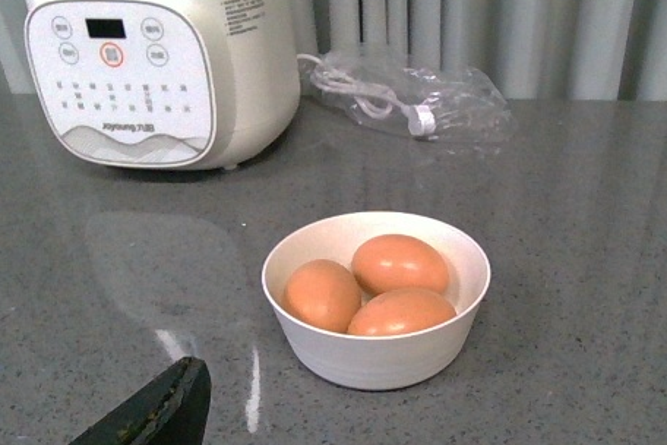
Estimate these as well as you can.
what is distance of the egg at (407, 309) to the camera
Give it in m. approx. 0.279 metres
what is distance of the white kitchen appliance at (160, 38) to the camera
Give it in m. approx. 0.433 metres
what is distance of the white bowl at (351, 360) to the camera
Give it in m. approx. 0.270 metres
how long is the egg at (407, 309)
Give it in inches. approx. 1.9 inches
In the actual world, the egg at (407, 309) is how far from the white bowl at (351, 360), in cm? approx. 3.6 centimetres
